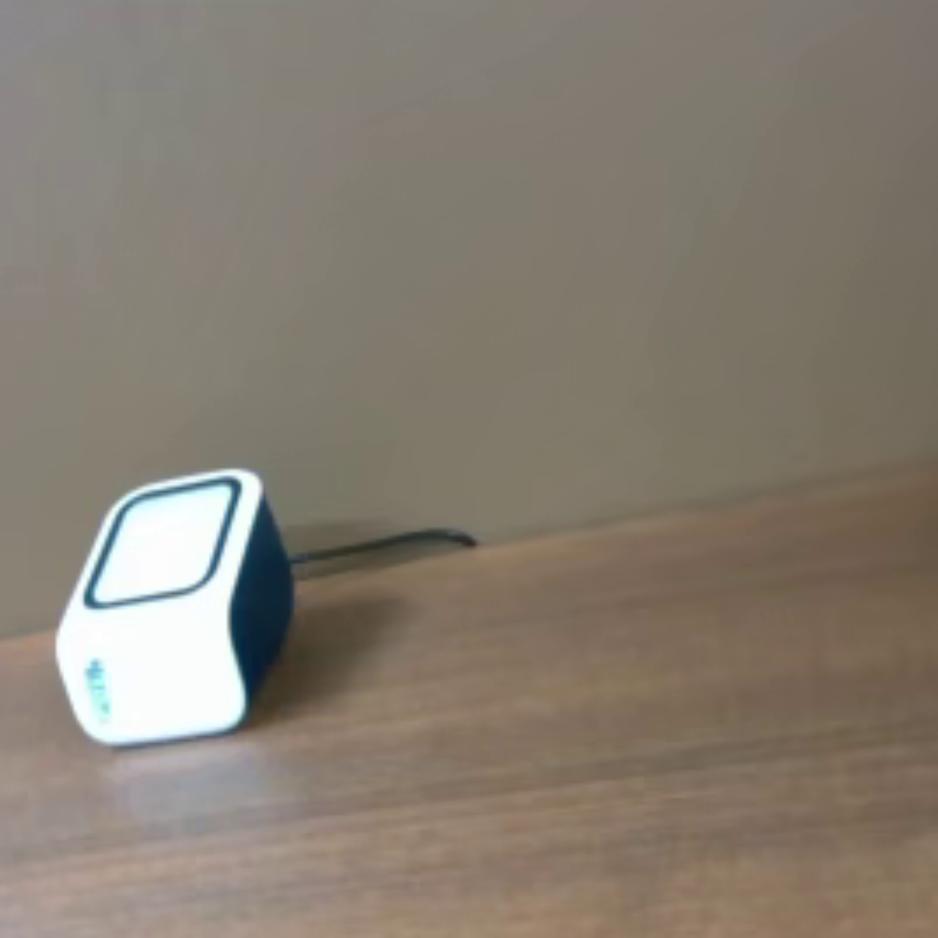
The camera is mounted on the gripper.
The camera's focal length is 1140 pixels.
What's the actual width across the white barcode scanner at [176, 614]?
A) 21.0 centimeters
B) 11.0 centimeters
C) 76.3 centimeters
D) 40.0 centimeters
B
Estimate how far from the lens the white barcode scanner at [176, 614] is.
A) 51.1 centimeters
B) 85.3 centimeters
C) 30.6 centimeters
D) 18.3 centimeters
A
